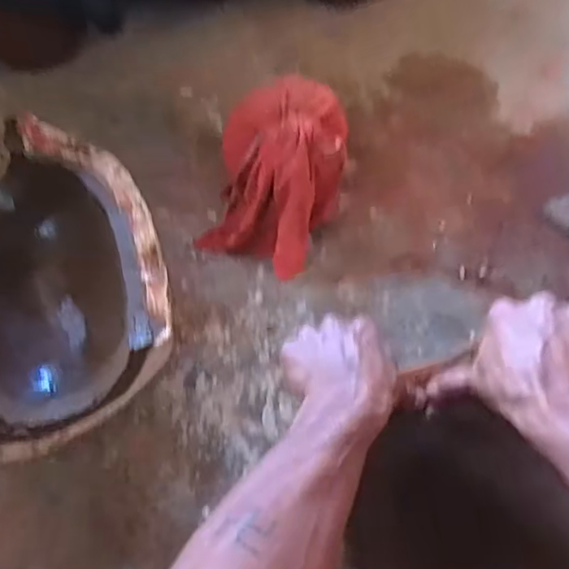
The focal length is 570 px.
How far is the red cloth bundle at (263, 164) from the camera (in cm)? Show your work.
Edges: (328, 86), (278, 278)
True size ≈ 25.5 cm
Size in the image = √((328 - 278)² + (278 - 86)²) = 198 px
Distance = focal length × true size / size in the image = 570 × 25.5 / 198 = 73.4 cm
